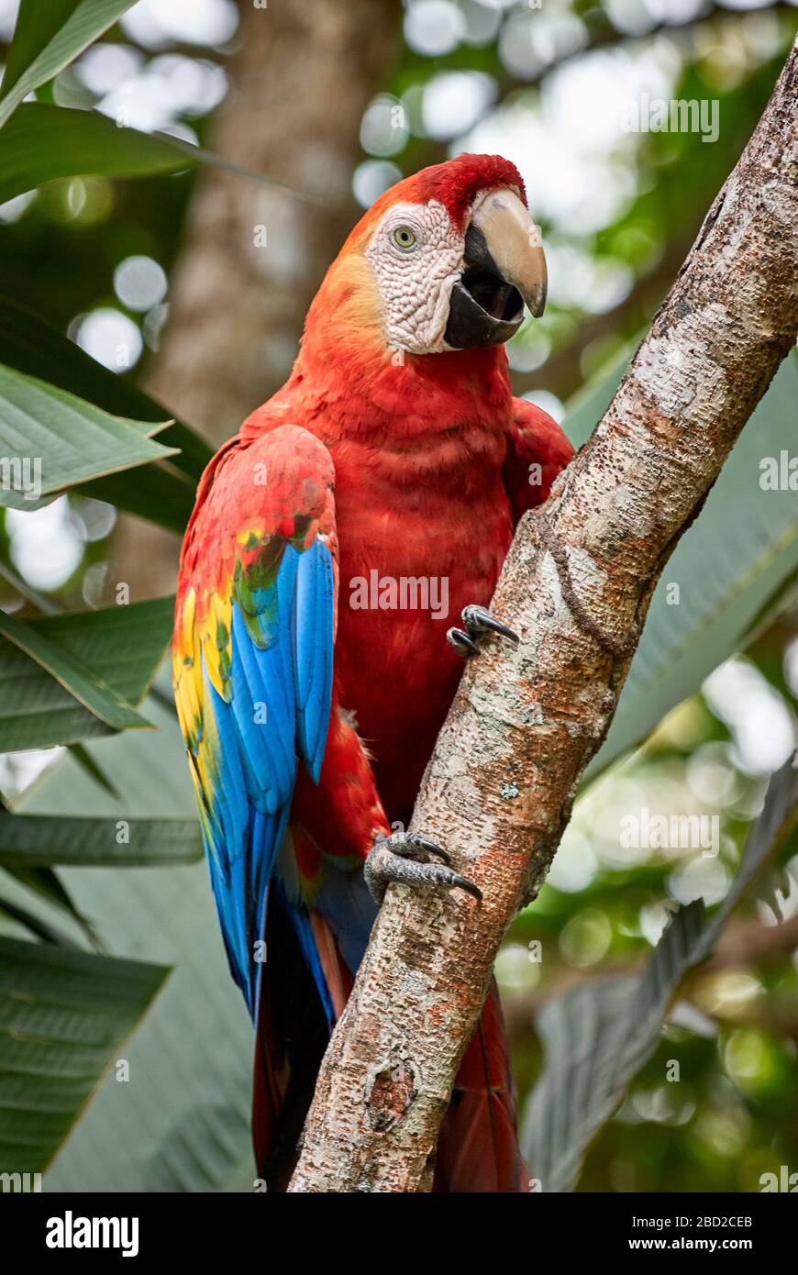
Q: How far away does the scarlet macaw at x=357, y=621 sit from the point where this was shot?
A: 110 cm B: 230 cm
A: A
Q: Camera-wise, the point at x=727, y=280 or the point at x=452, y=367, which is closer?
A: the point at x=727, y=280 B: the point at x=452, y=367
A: A
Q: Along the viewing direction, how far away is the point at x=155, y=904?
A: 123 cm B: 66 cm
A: A
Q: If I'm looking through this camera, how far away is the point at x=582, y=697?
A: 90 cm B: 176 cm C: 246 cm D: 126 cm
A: A
